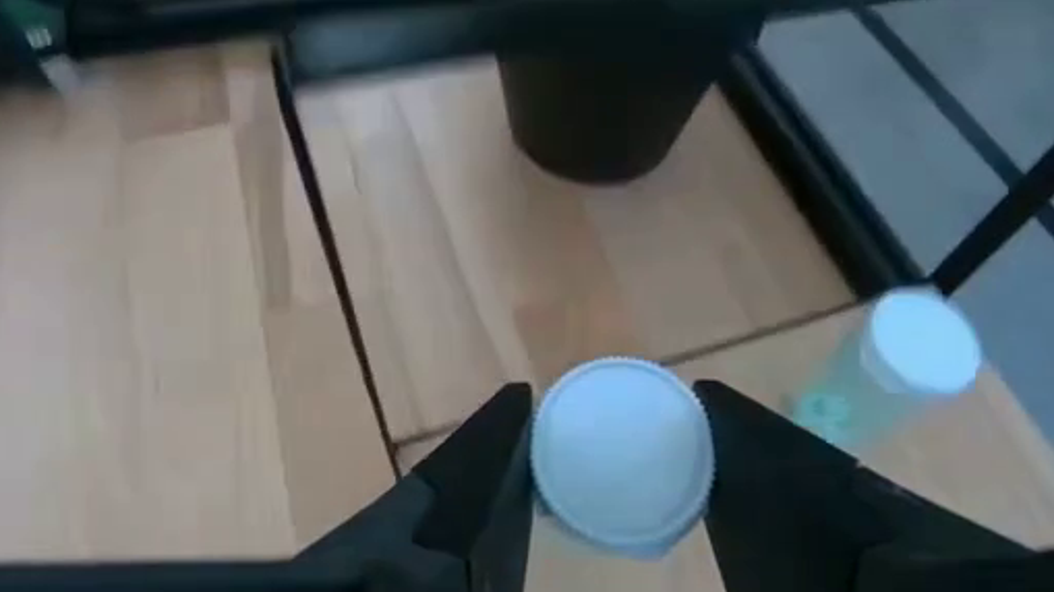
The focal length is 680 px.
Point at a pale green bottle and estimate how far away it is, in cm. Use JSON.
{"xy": [891, 369], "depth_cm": 15.7}
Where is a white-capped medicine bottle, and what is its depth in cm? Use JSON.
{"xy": [622, 454], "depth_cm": 9.4}
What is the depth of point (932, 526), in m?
0.062
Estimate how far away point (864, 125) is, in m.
1.622
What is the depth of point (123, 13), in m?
0.322
